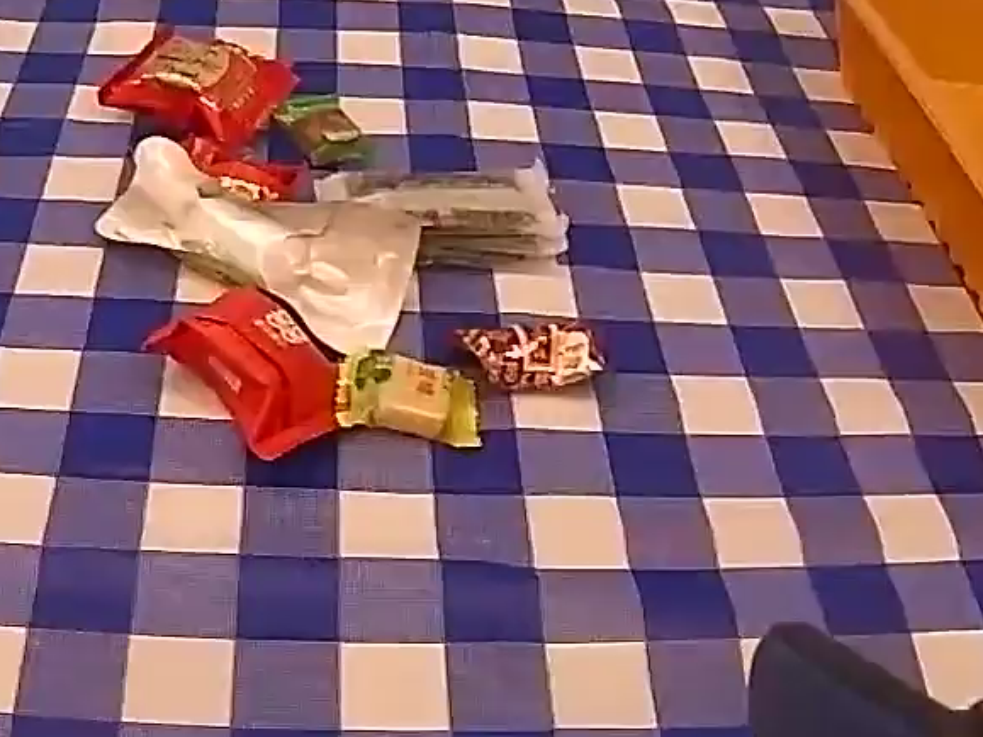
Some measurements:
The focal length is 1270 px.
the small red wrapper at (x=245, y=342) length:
5.5 centimeters.
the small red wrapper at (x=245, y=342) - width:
3.4 centimeters.
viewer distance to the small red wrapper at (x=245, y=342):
38.3 centimeters.
